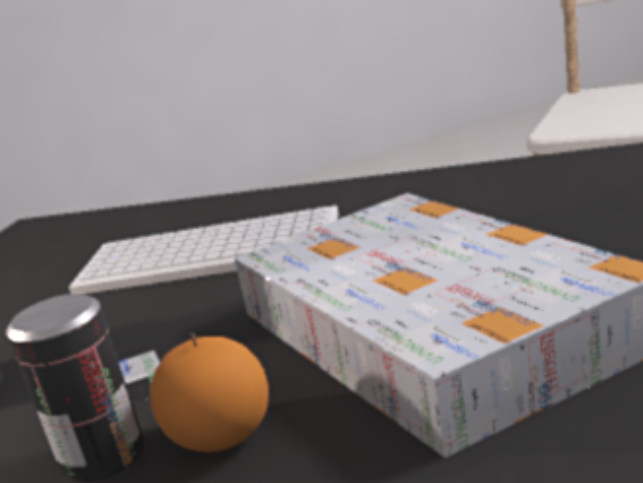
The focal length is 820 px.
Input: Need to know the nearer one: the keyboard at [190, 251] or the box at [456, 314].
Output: The box.
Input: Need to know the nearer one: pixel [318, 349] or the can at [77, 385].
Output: The can at [77, 385].
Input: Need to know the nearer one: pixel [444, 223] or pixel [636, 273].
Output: Pixel [636, 273].
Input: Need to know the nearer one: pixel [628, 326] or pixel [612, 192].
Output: Pixel [628, 326].
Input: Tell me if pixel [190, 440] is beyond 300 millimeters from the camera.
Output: Yes.
